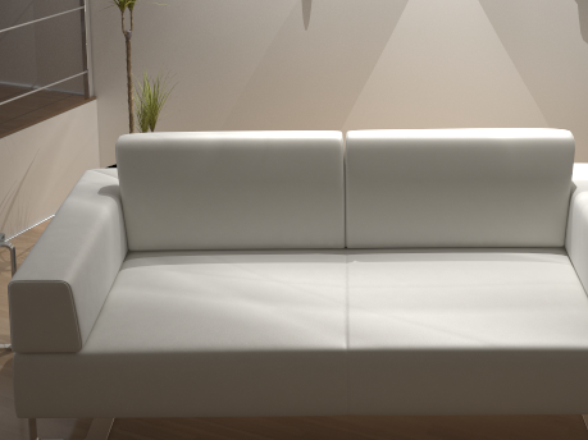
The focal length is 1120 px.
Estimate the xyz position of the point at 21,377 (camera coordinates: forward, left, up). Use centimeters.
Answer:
(316, 72, -40)

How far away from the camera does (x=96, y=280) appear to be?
329 cm

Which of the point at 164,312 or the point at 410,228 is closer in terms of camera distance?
the point at 164,312

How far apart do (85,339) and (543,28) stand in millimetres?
2017

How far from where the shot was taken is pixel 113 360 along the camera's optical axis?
3.13m

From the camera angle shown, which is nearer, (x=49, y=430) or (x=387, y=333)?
(x=387, y=333)

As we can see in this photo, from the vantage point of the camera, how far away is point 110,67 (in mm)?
5087

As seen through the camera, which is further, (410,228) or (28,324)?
(410,228)

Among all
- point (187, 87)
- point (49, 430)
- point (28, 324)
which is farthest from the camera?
point (187, 87)

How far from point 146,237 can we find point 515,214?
45.7 inches

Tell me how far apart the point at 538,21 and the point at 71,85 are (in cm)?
225

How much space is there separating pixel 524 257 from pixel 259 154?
2.89ft

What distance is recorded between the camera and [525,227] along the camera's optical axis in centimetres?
360

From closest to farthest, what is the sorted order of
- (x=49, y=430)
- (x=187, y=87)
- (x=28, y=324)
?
(x=28, y=324) < (x=49, y=430) < (x=187, y=87)

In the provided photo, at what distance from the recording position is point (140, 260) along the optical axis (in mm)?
3629

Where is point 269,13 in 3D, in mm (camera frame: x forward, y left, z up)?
(4610, 104, 843)

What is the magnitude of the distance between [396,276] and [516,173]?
1.70 ft

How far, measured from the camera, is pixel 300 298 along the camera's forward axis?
10.9 ft

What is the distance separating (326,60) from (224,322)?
165 centimetres

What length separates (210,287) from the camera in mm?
3412

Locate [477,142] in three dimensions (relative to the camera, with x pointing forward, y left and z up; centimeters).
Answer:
(358, -58, 24)

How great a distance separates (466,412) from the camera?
124 inches

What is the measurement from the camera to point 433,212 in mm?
3598
